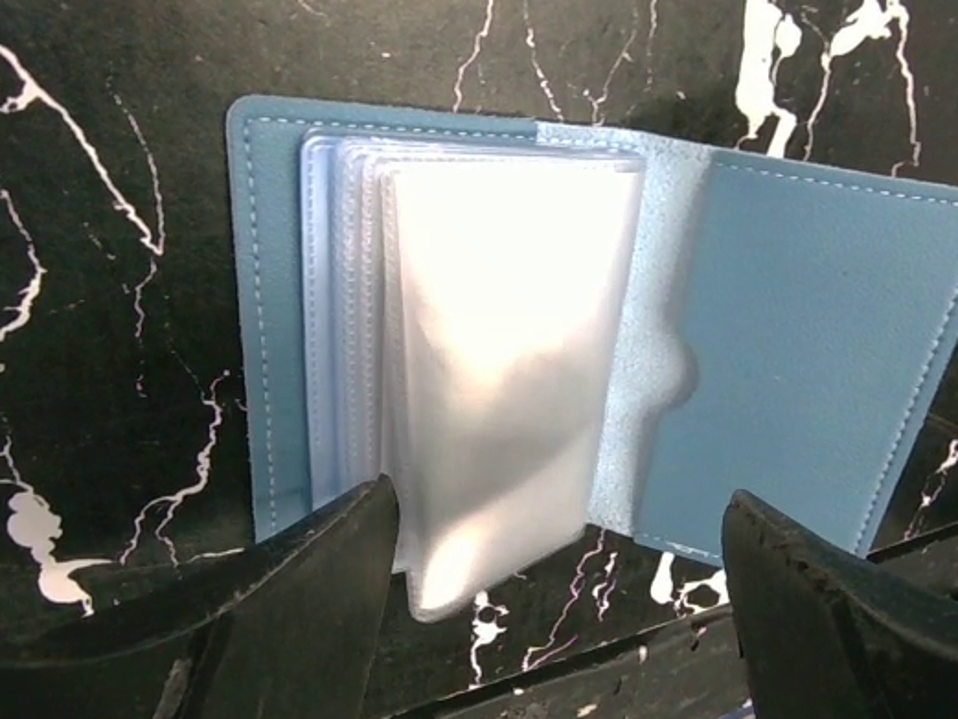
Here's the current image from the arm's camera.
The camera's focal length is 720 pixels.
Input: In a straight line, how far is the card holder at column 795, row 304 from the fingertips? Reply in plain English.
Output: Right now, the card holder at column 795, row 304 is 0.068 metres from the gripper tips.
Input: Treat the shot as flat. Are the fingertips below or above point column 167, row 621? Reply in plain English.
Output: In the shot, the fingertips are above point column 167, row 621.
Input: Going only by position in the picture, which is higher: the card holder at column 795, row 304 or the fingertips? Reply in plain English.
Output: The card holder at column 795, row 304 is higher in the picture.
